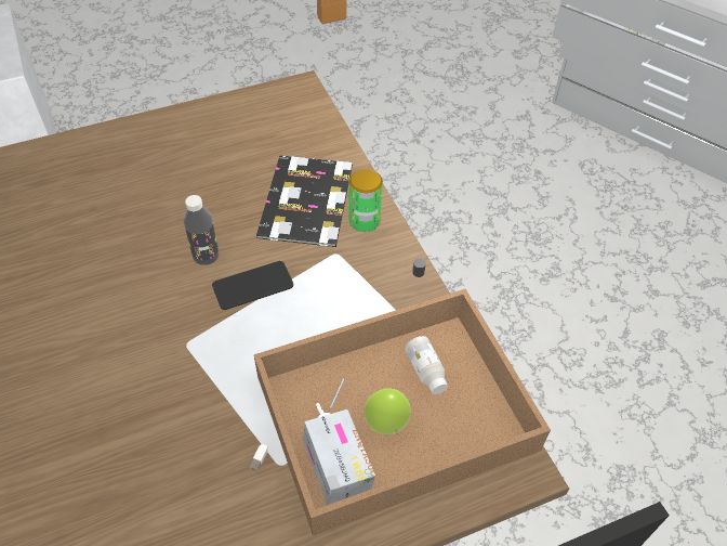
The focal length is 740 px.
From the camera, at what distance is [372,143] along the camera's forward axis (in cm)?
286.8

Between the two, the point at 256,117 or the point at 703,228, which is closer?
the point at 256,117

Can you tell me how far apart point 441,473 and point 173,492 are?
16.88 inches

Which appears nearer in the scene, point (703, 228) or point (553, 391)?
point (553, 391)

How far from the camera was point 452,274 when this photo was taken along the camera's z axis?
2.471m

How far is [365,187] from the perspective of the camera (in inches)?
56.77

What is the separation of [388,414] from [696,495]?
124.0 centimetres

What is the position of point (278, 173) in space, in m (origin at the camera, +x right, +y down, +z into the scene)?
(-0.187, -0.218, 1.624)

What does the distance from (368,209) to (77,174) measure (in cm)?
66.8

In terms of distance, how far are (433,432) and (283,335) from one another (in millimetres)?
328

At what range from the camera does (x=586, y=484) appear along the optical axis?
202.6 centimetres

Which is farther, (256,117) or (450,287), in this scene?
(450,287)

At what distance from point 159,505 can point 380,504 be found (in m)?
0.350

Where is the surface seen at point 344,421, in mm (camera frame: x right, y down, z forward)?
(-30, 239, 1188)

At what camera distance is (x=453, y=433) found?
124.9cm

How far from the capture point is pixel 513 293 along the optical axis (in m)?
2.428

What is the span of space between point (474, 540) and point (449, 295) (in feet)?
2.900

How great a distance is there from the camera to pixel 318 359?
4.342ft

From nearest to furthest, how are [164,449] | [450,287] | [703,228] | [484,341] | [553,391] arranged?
[164,449], [484,341], [553,391], [450,287], [703,228]

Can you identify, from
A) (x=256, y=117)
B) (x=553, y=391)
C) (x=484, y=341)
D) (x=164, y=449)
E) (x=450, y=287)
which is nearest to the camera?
(x=164, y=449)

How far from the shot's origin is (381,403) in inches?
47.15

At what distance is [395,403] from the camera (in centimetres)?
119.8

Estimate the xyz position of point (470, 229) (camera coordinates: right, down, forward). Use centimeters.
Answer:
(37.2, -15.3, 259.9)
